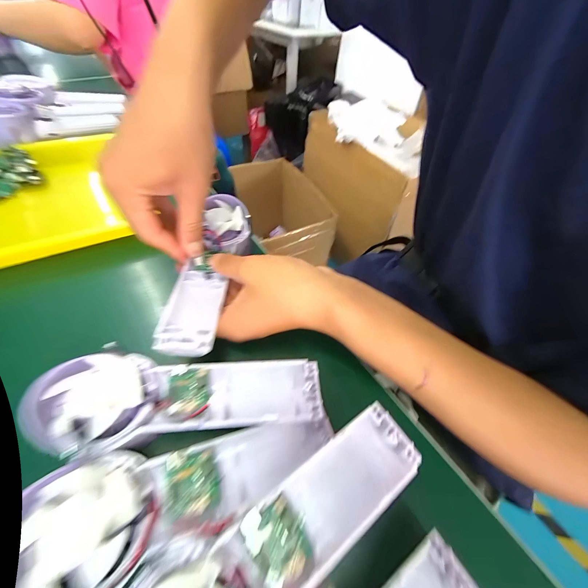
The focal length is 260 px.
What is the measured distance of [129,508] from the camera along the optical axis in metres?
0.134

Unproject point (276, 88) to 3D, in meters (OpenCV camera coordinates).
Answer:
(-0.116, -1.371, 1.711)

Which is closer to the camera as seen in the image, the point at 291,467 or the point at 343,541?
the point at 343,541

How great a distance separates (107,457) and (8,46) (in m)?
1.147

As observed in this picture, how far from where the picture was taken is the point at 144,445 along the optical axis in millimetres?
164

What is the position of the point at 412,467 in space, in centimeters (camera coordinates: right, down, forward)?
(7.1, 10.4, 15.4)

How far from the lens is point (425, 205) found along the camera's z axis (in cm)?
27.6

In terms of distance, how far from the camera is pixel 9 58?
718mm

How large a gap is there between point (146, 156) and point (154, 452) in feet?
0.624

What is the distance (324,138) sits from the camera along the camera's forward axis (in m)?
1.013

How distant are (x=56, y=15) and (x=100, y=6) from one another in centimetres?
10.1

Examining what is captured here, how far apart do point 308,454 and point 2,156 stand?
0.538 metres

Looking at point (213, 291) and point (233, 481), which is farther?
point (213, 291)

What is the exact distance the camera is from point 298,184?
1.003 meters

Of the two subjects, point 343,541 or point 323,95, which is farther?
point 323,95

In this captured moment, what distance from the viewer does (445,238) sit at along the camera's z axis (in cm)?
24.9

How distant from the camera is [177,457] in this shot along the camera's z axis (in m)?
0.155

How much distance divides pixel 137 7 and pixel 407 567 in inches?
44.70

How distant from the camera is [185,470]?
154 mm

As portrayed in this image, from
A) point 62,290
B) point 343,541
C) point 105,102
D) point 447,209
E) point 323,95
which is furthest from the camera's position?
point 323,95

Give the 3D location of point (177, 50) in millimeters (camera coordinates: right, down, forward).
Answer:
(-76, -159, 167)

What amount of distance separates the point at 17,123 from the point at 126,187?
0.362m

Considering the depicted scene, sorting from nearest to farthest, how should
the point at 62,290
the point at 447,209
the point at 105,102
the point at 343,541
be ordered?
the point at 343,541
the point at 447,209
the point at 62,290
the point at 105,102
